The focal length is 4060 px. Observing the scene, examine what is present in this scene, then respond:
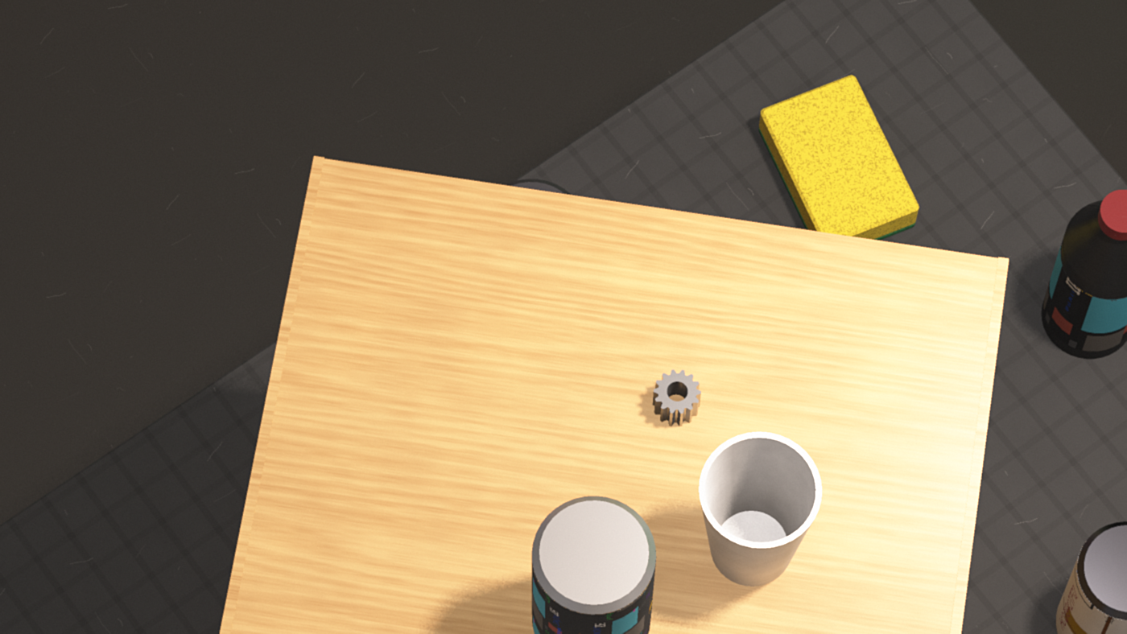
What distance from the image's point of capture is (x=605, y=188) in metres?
2.806

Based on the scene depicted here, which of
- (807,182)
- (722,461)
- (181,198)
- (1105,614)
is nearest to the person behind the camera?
(722,461)

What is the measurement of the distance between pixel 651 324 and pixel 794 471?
0.157 metres

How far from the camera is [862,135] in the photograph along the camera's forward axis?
278.6 cm

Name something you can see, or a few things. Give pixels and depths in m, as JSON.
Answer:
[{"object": "can", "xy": [592, 570], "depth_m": 2.143}, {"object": "cup", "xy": [757, 505], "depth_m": 2.273}]

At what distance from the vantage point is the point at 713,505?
2236 mm

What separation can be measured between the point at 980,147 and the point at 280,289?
926 mm

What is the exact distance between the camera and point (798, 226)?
2797mm

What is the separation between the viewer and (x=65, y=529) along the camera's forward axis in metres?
2.713

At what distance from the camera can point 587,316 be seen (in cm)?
232.6

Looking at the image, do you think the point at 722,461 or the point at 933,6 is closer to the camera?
the point at 722,461

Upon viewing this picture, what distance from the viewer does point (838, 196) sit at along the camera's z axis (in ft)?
9.086

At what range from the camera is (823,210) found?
2.766m

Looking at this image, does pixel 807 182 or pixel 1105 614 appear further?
pixel 807 182

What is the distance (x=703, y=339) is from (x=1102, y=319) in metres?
0.463

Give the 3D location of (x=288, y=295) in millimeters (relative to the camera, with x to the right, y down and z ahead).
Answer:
(-158, -12, 2329)

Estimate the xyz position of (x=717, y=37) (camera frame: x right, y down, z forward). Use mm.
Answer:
(139, -252, 3658)

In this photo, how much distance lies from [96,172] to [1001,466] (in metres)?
1.148
